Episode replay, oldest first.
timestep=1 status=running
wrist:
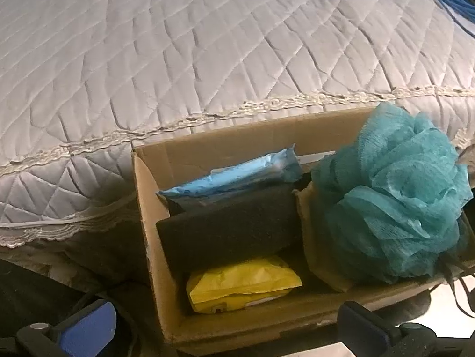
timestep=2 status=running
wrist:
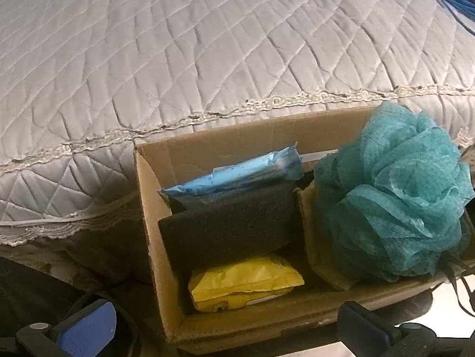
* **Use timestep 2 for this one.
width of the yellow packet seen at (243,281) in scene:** 32 millimetres
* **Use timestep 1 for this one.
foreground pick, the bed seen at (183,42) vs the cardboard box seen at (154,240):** The cardboard box
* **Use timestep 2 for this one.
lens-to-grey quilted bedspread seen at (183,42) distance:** 349 millimetres
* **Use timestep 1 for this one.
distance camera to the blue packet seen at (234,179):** 279 millimetres
